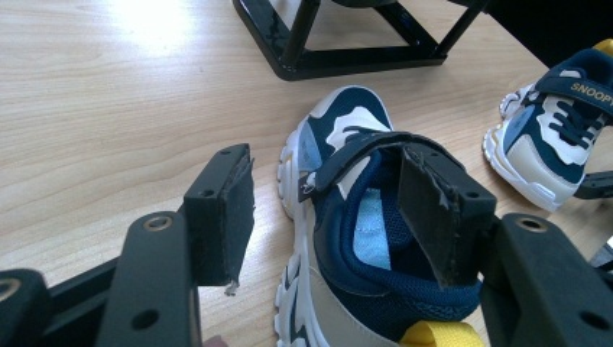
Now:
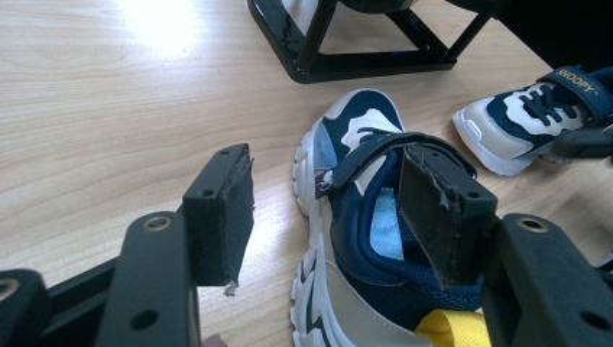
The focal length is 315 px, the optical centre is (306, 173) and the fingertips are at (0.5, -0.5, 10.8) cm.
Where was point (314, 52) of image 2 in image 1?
[300, 48]
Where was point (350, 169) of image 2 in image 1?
[333, 171]
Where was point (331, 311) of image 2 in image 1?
[315, 320]
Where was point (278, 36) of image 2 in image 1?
[263, 32]
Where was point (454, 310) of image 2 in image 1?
[439, 321]
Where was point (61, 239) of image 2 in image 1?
[29, 249]
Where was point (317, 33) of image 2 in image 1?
[302, 29]
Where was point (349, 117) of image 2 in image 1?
[334, 116]
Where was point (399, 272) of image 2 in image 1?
[382, 282]
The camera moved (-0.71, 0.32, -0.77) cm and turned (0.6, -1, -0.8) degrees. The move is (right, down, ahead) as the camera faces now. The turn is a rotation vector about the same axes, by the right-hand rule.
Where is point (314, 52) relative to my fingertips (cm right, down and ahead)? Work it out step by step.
In image 1: (300, 48)
Lens distortion: small
Corrected for the turn = (300, 48) rotated by (-0.6, 1, 0.8) degrees = (307, 52)
Shift in x = 307 - 314 = -7 px, too small to triangulate
Depth ≈ 29.8 cm
Right of the camera = (x - centre x) * depth / focal length = (314 - 306) * 29.8 / 315 = 0.8 cm
Down from the camera = (y - centre y) * depth / focal length = (52 - 173) * 29.8 / 315 = -11.4 cm
Offset = (right, down, depth) - fingertips = (0.8, -11.4, 29.8) - (0.5, -0.5, 10.8) = (0.3, -10.9, 19.0) cm
Between the fingers? no
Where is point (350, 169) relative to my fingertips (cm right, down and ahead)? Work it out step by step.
In image 1: (333, 171)
Lens distortion: small
Corrected for the turn = (333, 171) rotated by (-0.6, 1, 0.8) degrees = (339, 175)
Shift in x = 339 - 350 = -11 px
Pixels from centre = 339 - 306 = 33 px
Depth = (focal length * move right - pixels from centre * move ahead) / shift = (315 * (-0.71) - 33 * (-0.77)) / (-11) = (-223.65 - (-25.41)) / (-11) = -198.24 / (-11) = 18.0 cm
Right of the camera = (x - centre x) * depth / focal length = (350 - 306) * 18.0 / 315 = 2.5 cm
Down from the camera = (y - centre y) * depth / focal length = (169 - 173) * 18.0 / 315 = -0.2 cm
Offset = (right, down, depth) - fingertips = (2.5, -0.2, 18.0) - (0.5, -0.5, 10.8) = (2.0, 0.3, 7.2) cm
Between the fingers? no
